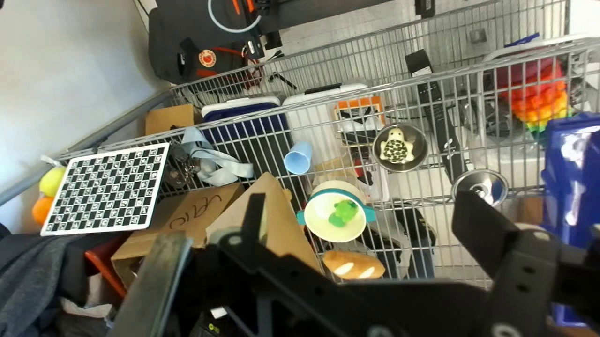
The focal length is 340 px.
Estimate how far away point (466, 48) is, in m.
1.074
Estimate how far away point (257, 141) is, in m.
0.747
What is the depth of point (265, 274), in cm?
8.9
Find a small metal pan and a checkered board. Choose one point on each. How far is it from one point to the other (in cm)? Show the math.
Small metal pan: at (418, 145), depth ≈ 61.3 cm
Checkered board: at (105, 190), depth ≈ 78.0 cm
Gap in the image plane ≈ 65.8 cm
Depth gap = 78.0 − 61.3 = 16.7 cm
Straight-line distance = √(gap in the image plane² + depth gap²) = √(65.8² + 16.7²) = 67.9 cm
